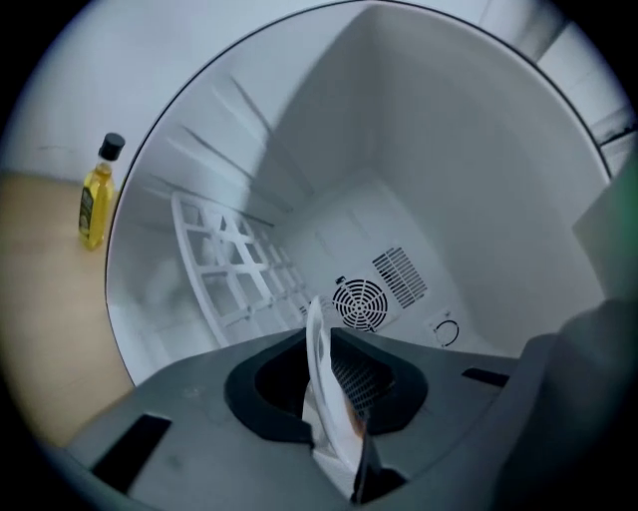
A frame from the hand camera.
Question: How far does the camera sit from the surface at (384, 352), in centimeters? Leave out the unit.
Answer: 6.1

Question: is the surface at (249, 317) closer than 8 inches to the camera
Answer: Yes.

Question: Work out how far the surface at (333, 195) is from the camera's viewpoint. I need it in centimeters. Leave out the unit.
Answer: 21.6

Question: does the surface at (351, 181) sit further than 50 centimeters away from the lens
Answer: No.

